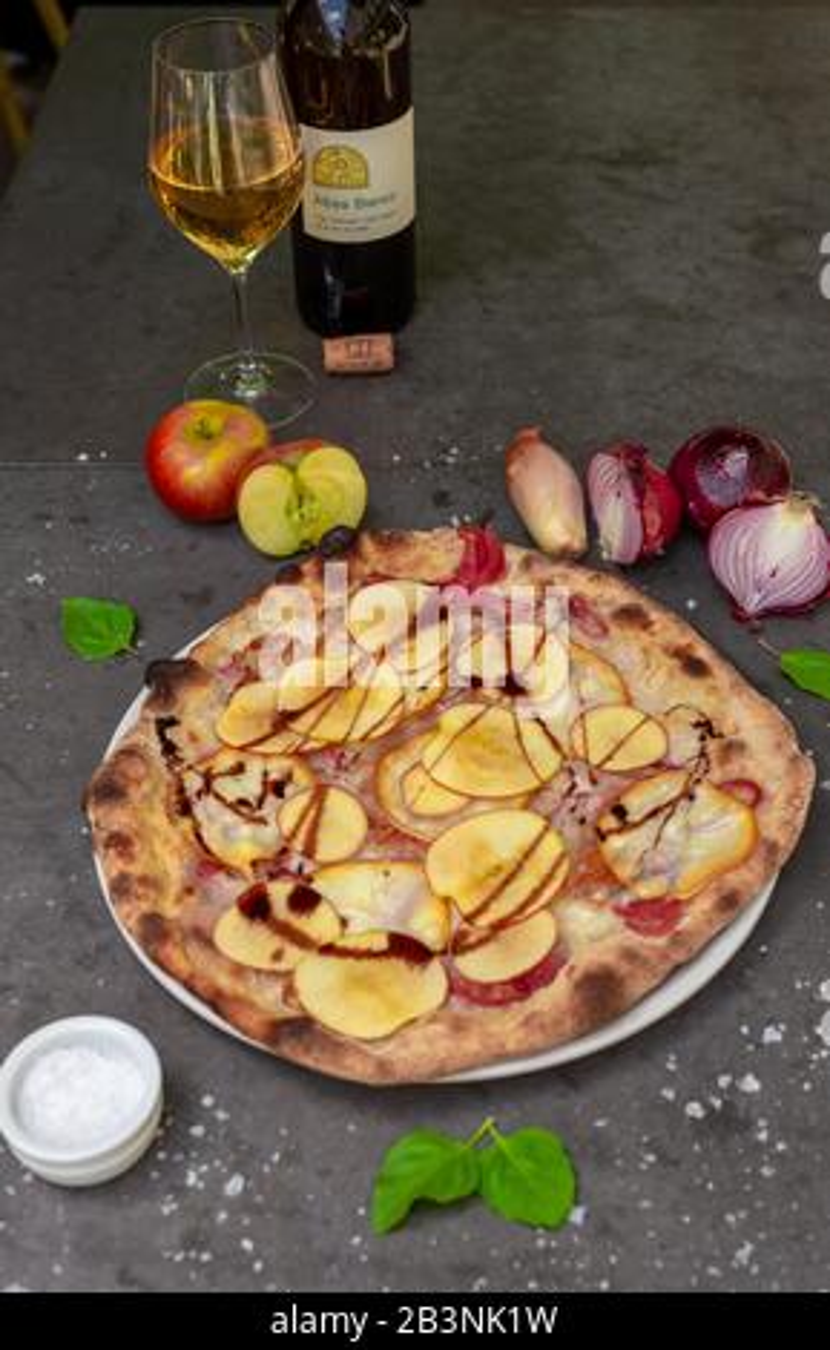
Query: The wine glass near x=228, y=185: how long?
Result: 0.21 metres
Query: Figure out whether the red apple near x=202, y=458 or the white plate near x=504, y=1067 is nearer the camera.
Result: The white plate
Query: Let's figure out how wide the red apple near x=202, y=458 is.
Result: 0.07 metres
Query: Quick check: width of the white plate near x=504, y=1067?
Result: 0.26 metres
Query: The pizza near x=443, y=805 less wide than 0.2 metres? (Y/N)
Result: N
Query: From this photo, how wide is the wine glass near x=228, y=185?
Result: 0.08 metres
Query: What is the distance between the camera and the pizza near x=443, y=805?
Result: 1.21 metres
